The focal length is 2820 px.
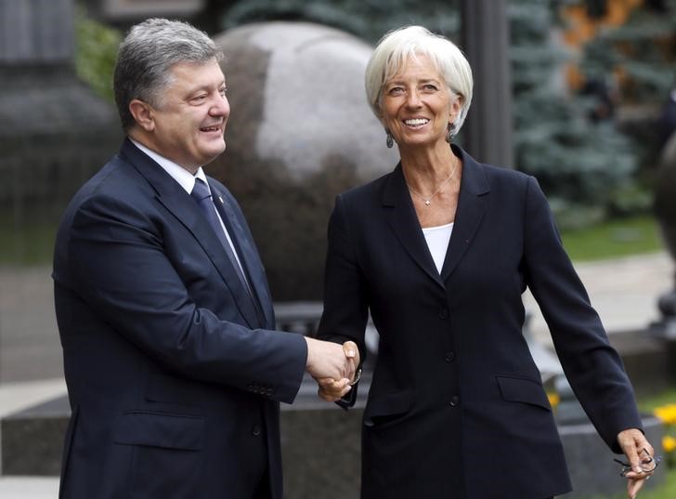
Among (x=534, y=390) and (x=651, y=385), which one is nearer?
(x=534, y=390)

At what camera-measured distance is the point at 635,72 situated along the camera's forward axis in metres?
44.7

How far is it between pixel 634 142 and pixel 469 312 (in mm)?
41237

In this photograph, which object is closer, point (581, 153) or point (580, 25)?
point (581, 153)

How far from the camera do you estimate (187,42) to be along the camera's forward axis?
22.3 ft

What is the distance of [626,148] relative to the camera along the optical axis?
1629 inches

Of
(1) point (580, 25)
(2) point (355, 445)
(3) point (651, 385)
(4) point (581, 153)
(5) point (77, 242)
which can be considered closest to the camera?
(5) point (77, 242)

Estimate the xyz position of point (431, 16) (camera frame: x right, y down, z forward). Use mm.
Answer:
(1210, -3022, 36562)

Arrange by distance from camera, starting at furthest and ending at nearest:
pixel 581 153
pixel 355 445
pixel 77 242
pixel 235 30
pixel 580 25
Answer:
pixel 580 25 → pixel 581 153 → pixel 235 30 → pixel 355 445 → pixel 77 242

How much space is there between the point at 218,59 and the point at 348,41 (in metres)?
6.14

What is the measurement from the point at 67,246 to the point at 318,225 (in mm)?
5692

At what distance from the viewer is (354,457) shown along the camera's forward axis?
450 inches

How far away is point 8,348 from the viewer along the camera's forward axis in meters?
20.3

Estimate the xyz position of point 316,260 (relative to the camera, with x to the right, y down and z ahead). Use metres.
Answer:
(-0.10, 0.05, 12.48)

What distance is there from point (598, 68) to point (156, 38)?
3802 cm

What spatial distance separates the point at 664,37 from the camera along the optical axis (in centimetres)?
4541

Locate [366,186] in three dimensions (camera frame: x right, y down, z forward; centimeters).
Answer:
(8, -17, 755)

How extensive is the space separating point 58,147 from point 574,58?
16.0 metres

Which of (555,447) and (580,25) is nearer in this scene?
(555,447)

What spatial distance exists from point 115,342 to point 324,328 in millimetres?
938

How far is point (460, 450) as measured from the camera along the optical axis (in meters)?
7.14

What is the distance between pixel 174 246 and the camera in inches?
266

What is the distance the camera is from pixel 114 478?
665 centimetres
